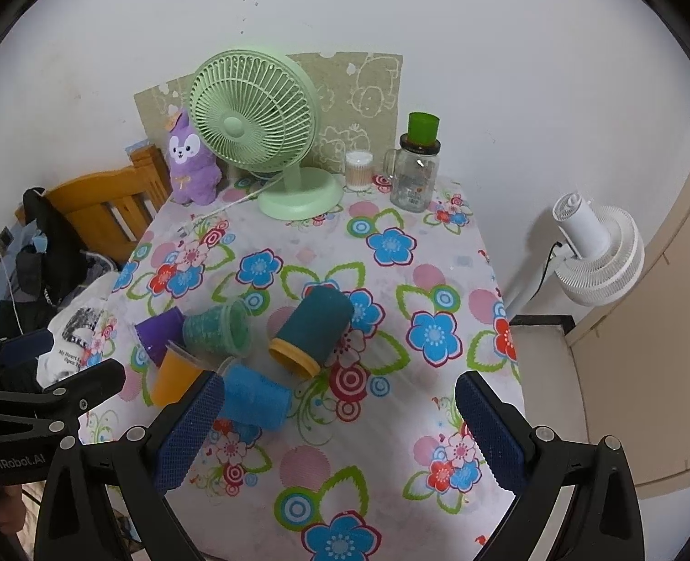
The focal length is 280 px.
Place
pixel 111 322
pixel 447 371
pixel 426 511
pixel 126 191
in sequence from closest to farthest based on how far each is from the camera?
1. pixel 426 511
2. pixel 447 371
3. pixel 111 322
4. pixel 126 191

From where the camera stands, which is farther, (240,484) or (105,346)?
(105,346)

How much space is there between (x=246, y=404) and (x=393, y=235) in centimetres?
36.4

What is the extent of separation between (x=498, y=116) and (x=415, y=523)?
0.727 m

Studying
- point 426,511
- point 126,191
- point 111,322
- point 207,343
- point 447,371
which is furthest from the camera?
point 126,191

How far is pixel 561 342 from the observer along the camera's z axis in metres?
1.118

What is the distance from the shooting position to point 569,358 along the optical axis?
1062 mm

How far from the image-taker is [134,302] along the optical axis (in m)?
0.406

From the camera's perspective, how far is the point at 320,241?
18.96 inches

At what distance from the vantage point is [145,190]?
0.587m

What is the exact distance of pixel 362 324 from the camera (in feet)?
1.252

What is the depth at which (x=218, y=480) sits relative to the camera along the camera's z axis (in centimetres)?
24.7

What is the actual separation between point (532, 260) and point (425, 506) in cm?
86.1

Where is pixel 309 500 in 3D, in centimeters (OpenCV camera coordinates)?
(-3.9, 24.3, 24.1)

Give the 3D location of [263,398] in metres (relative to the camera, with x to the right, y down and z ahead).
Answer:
(-0.085, 0.122, 0.265)

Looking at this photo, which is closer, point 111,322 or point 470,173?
point 111,322

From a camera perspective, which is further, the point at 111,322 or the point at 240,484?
the point at 111,322

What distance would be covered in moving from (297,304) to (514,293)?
92.4 cm

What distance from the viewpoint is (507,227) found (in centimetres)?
71.4

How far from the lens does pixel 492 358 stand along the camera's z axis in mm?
343

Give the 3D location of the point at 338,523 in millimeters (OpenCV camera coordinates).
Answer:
(-5, 266, 223)

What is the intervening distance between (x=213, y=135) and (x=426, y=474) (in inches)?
21.16

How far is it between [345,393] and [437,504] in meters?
0.182
